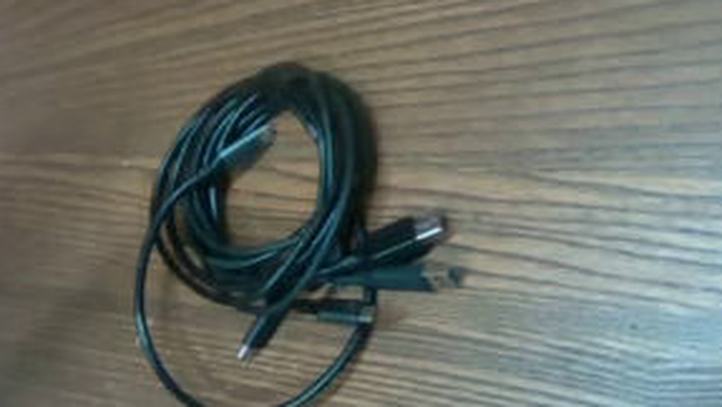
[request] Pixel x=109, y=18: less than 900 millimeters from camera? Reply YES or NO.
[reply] YES
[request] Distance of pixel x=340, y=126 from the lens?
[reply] 38.6 centimeters
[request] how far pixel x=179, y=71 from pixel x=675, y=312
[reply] 28.9 centimeters
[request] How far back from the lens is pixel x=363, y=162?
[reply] 38.5 centimeters
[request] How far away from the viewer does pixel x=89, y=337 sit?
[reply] 45.0 centimeters
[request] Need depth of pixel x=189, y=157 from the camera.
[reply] 42.9 centimeters
